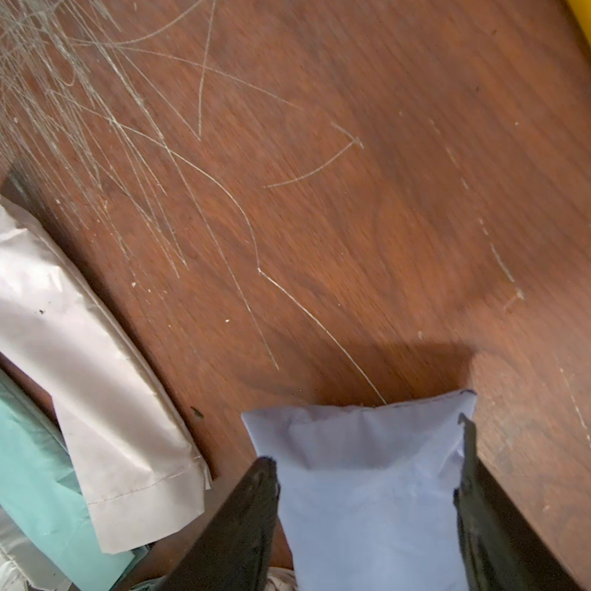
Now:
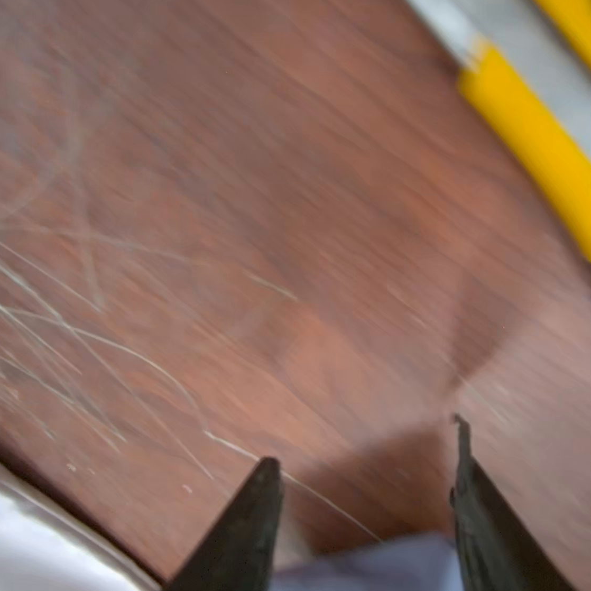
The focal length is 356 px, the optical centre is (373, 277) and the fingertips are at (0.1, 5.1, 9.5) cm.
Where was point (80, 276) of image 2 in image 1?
[190, 103]
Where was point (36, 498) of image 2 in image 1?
[99, 303]
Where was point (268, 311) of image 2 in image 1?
[340, 158]
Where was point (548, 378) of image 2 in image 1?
[566, 257]
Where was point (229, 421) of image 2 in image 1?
[279, 258]
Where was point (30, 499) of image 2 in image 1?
[95, 301]
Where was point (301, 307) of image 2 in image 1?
[369, 159]
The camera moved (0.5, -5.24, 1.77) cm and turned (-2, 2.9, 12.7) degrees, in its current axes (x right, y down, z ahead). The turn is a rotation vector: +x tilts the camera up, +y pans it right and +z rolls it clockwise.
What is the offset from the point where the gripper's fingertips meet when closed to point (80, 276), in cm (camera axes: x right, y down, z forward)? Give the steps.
Match in image 1: (190, 103)
Lens distortion: small, but non-square pixels can throw off triangulation
Depth by eye ≈ 12.2 cm
Right of the camera = (x - centre x) × depth / focal length = (80 - 373) × 12.2 / 356 = -10.0 cm
Down from the camera = (y - centre y) × depth / focal length = (276 - 277) × 12.2 / 356 = 0.0 cm
From the fingertips = (right, down, depth) - fingertips = (-10.0, 0.0, 12.2) - (0.1, 5.1, 9.5) = (-10.1, -5.1, 2.7) cm
Would the fingertips close on that exact spot? no
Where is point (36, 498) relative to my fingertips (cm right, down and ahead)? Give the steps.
Match in image 1: (99, 303)
Lens distortion: small, but non-square pixels can throw off triangulation
Depth by eye ≈ 15.1 cm
Right of the camera ≈ -14.4 cm
Down from the camera ≈ 8.8 cm
From the fingertips = (right, down, depth) - fingertips = (-14.4, 8.8, 15.1) - (0.1, 5.1, 9.5) = (-14.5, 3.7, 5.6) cm
Would the fingertips close on that exact spot? no
